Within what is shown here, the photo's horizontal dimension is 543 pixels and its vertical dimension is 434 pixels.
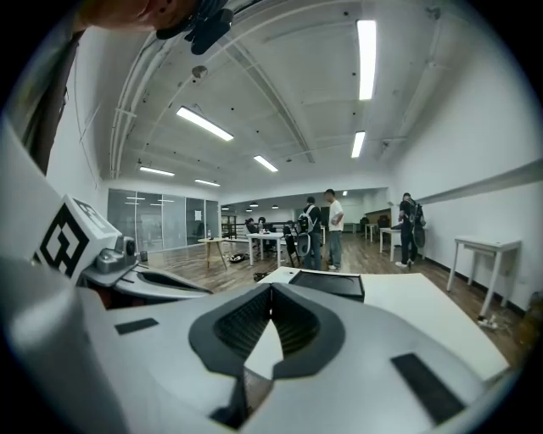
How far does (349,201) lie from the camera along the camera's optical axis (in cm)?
513.1

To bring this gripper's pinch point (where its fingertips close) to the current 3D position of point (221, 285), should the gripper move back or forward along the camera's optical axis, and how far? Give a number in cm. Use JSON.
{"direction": "forward", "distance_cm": 184.0}

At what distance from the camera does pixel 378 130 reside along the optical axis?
7.316 feet

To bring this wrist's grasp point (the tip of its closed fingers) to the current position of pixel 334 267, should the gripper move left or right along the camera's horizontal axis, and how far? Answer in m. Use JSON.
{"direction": "right", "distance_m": 1.308}

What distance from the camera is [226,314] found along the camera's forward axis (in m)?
0.054

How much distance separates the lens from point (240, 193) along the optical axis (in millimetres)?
5757

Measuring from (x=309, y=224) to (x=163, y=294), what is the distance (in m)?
2.465

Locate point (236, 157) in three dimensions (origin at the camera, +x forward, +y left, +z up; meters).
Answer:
(4.343, 1.333, 2.304)

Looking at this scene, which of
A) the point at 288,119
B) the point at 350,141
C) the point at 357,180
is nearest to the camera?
the point at 288,119

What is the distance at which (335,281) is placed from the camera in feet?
1.286

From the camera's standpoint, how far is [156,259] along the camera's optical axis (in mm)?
2936

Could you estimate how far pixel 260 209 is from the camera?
5.628 metres

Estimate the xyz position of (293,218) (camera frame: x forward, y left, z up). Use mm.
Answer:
(5185, -874, 62)

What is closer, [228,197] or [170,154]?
[170,154]

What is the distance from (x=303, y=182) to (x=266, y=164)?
1754 mm

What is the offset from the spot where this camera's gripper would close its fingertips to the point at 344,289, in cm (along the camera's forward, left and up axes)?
(22.6, -22.7, -16.0)

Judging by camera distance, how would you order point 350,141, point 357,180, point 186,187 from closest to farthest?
point 350,141
point 357,180
point 186,187

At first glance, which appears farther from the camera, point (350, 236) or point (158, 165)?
point (350, 236)

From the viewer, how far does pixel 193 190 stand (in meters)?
5.304

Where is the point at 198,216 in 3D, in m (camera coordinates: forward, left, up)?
(5.437, 3.392, 0.150)

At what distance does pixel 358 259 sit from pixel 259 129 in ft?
13.796

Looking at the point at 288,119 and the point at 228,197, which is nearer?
the point at 288,119

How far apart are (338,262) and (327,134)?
10.798ft

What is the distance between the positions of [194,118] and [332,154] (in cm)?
411.7

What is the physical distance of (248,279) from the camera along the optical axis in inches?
86.64

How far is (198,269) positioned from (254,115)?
371.7 centimetres

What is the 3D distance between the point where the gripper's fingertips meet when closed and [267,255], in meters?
3.694
